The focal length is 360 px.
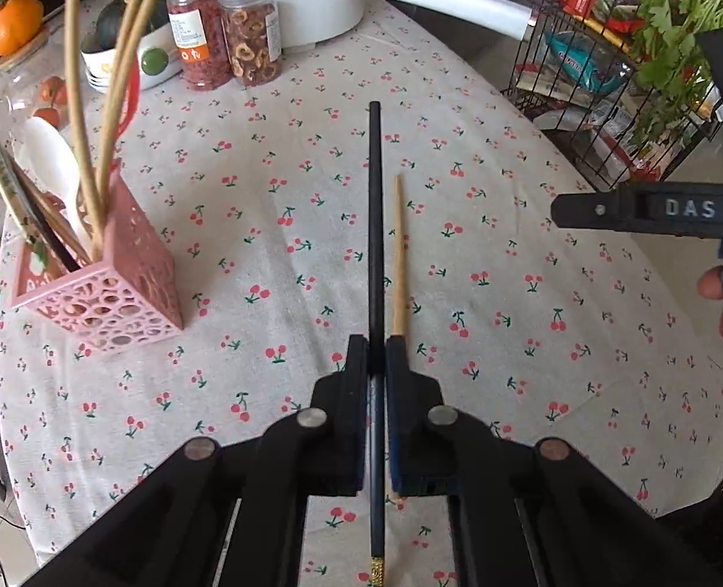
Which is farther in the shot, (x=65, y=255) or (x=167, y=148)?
(x=167, y=148)

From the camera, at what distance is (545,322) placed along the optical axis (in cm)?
23.2

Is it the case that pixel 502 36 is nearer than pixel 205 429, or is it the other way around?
pixel 205 429

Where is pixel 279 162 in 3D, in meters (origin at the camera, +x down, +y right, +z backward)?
(-0.109, -0.070, -0.286)

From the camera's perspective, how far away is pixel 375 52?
0.364 metres

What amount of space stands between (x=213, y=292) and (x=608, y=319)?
0.291 m

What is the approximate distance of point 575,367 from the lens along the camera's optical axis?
215 mm

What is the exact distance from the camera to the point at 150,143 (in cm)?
29.0

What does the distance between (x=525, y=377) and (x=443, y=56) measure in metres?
0.381

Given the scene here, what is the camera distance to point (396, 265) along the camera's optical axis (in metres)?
0.248

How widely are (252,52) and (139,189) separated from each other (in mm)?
174

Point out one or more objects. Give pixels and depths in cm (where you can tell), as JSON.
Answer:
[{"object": "wooden chopstick", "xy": [399, 261], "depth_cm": 24.9}, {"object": "pink perforated utensil holder", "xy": [115, 290], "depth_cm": 15.4}, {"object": "black chopstick", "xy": [373, 214]}]

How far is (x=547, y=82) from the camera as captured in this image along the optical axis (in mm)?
415

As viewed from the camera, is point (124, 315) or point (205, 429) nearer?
point (124, 315)

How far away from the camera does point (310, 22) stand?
318mm

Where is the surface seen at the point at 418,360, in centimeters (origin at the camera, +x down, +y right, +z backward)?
(4.3, 3.5, -22.4)

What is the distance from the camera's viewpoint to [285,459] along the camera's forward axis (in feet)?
0.218

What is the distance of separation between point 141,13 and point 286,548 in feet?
0.583
